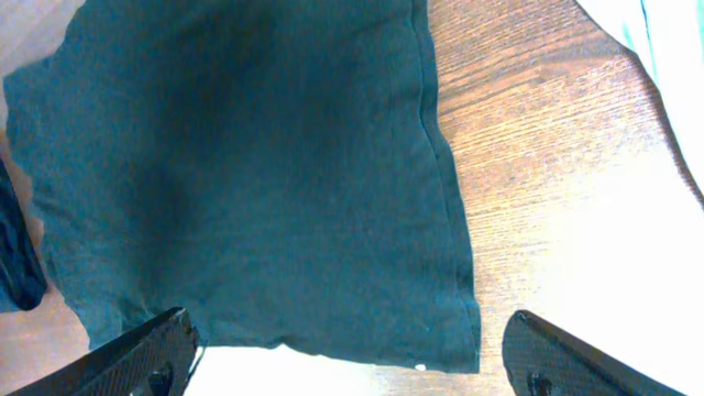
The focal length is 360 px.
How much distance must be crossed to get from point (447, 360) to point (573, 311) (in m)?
0.096

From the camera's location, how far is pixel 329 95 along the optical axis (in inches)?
11.12

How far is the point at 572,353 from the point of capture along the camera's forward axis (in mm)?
68

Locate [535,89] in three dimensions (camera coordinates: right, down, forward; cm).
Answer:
(11.7, -6.8, 22.4)

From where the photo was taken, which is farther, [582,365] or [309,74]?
[309,74]

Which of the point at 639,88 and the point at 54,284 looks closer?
the point at 639,88

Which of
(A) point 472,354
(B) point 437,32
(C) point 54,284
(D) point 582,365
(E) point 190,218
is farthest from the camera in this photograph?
(C) point 54,284

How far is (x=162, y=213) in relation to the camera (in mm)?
384

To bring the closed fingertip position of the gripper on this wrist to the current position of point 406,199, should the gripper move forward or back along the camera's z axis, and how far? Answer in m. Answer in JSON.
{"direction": "forward", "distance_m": 0.174}

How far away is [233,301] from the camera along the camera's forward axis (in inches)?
14.13

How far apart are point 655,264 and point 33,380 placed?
0.824 meters

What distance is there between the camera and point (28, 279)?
497mm

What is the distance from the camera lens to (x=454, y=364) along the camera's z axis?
27.1 cm

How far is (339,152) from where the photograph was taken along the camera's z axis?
11.24 inches

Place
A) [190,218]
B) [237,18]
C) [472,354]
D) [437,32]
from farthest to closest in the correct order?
[190,218]
[237,18]
[472,354]
[437,32]

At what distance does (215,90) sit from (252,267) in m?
0.170

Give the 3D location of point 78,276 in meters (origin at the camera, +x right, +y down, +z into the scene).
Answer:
(-0.363, 0.107, 0.474)

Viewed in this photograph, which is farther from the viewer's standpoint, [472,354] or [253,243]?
[253,243]

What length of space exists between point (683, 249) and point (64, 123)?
0.607m

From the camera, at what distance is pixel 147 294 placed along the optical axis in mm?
415

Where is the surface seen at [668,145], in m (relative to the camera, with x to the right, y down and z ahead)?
(0.181, -0.029, 0.200)

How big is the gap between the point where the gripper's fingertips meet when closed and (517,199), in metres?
0.185

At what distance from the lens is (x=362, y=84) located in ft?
0.885

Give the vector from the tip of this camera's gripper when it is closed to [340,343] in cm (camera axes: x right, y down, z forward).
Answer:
(-0.7, 9.4, 21.7)

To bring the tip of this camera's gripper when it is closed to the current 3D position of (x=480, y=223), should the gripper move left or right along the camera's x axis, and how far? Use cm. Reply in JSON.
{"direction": "right", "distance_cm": 9.2}

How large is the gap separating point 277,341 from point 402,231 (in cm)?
17.1

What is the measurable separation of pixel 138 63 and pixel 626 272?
45.8cm
